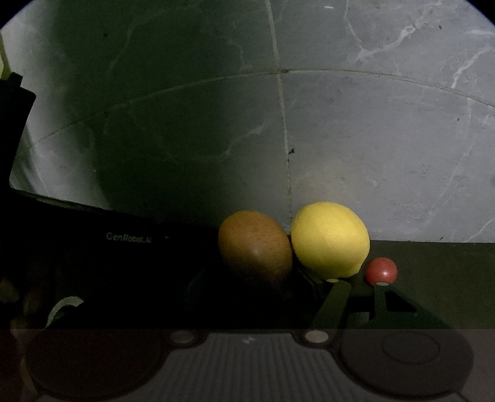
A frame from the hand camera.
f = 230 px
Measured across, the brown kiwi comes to 63 mm.
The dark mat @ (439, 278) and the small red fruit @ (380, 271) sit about 74 mm from each other.
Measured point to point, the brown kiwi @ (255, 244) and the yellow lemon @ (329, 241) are 50 mm apart.
